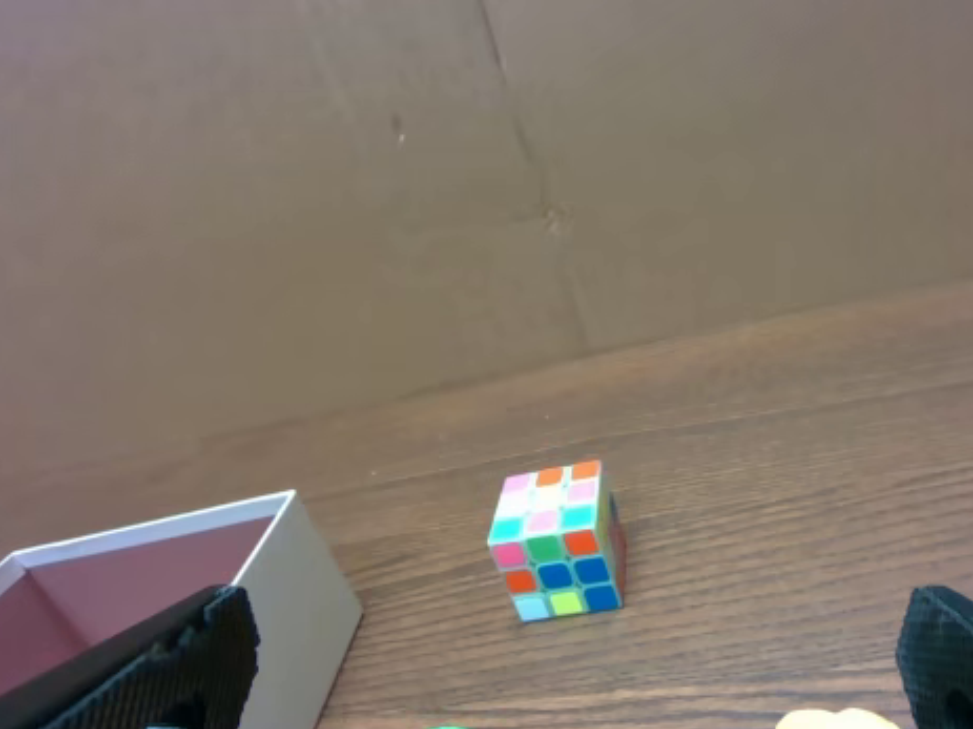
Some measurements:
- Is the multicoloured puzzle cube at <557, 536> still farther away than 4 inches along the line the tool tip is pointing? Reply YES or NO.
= YES
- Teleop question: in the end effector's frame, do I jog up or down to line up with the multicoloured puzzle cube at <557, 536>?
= down
